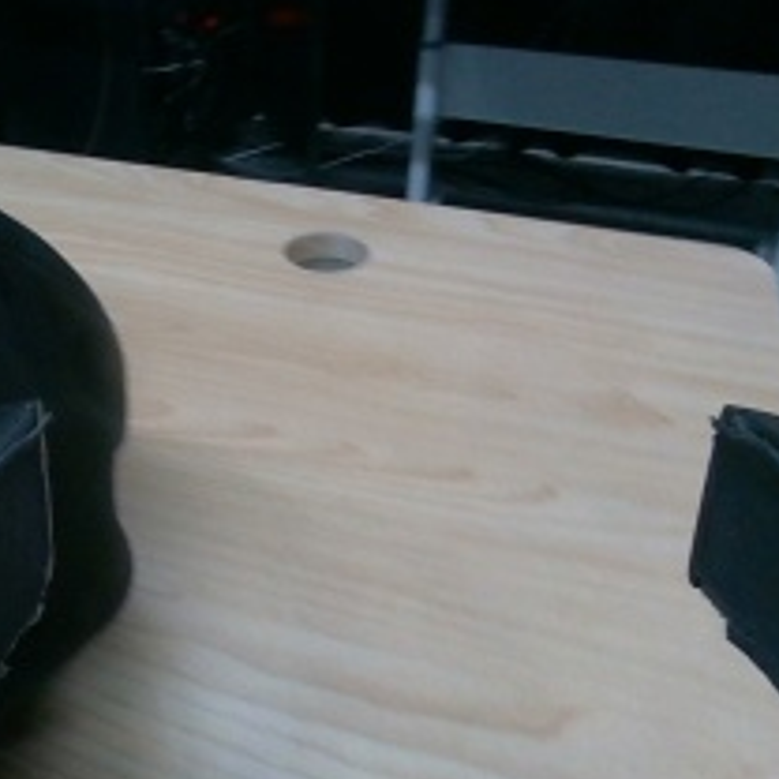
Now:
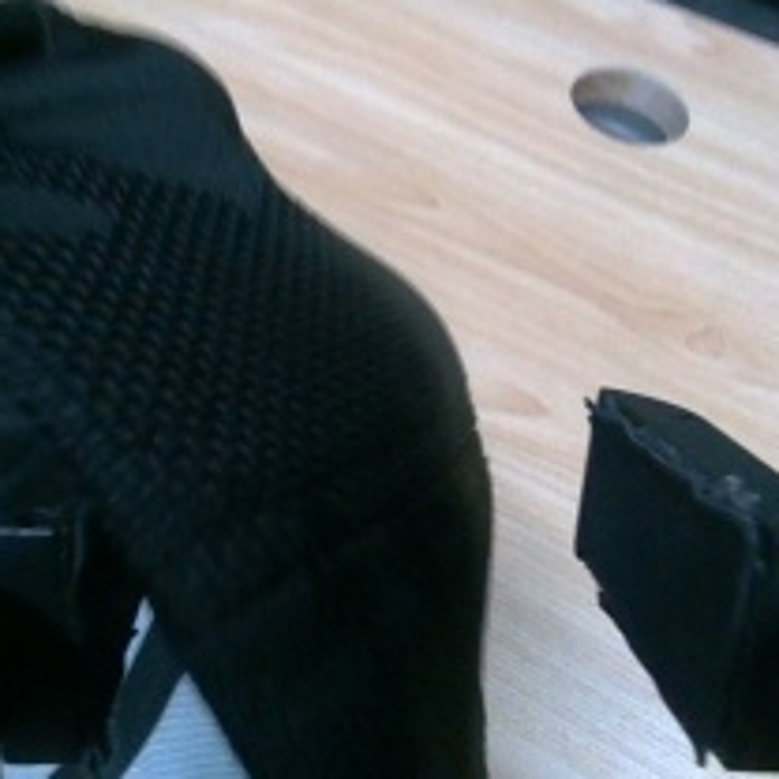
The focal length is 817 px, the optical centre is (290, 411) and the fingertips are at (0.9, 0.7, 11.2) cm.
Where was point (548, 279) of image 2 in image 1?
[273, 357]
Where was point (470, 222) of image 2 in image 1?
[213, 335]
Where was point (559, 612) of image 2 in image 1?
[298, 546]
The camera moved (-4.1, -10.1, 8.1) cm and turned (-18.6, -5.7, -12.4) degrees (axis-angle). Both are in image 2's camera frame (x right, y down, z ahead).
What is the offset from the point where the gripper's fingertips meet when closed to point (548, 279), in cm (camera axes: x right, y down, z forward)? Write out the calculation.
In image 1: (273, 357)
Lens distortion: small
With the camera's turn undone = (273, 357) rotated by (18.6, 5.7, 12.4) degrees = (400, 82)
Parallax in y = 82 − 279 = -197 px
Pixels from centre = 82 − 411 = -329 px
Depth = (focal length × move down − pixels from centre × move ahead) ÷ parallax = (817 × (-10.1) − (-329) × 8.1) ÷ (-197) = (-8251.7 − (-2664.9)) ÷ (-197) = -5586.8 ÷ (-197) = 28.4 cm
Right of the camera = (x − centre x) × depth ÷ focal length = (548 − 290) × 28.4 ÷ 817 = 9.0 cm
Down from the camera = (y − centre y) × depth ÷ focal length = (279 − 411) × 28.4 ÷ 817 = -4.6 cm
Offset = (right, down, depth) − fingertips = (9.0, -4.6, 28.4) − (0.9, 0.7, 11.2) = (8.1, -5.3, 17.2) cm
Would closing now pinch that exact spot? no
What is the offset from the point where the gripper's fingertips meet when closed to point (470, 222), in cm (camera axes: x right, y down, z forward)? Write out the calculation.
In image 1: (213, 335)
Lens distortion: small
With the camera's turn undone = (213, 335) rotated by (18.6, 5.7, 12.4) degrees = (342, 44)
Parallax in y = 44 − 222 = -178 px
Pixels from centre = 44 − 411 = -367 px
Depth = (focal length × move down − pixels from centre × move ahead) ÷ parallax = (817 × (-10.1) − (-367) × 8.1) ÷ (-178) = (-8251.7 − (-2972.7)) ÷ (-178) = -5279 ÷ (-178) = 29.7 cm
Right of the camera = (x − centre x) × depth ÷ focal length = (470 − 290) × 29.7 ÷ 817 = 6.5 cm
Down from the camera = (y − centre y) × depth ÷ focal length = (222 − 411) × 29.7 ÷ 817 = -6.9 cm
Offset = (right, down, depth) − fingertips = (6.5, -6.9, 29.7) − (0.9, 0.7, 11.2) = (5.6, -7.6, 18.5) cm
Would closing now pinch that exact spot? no
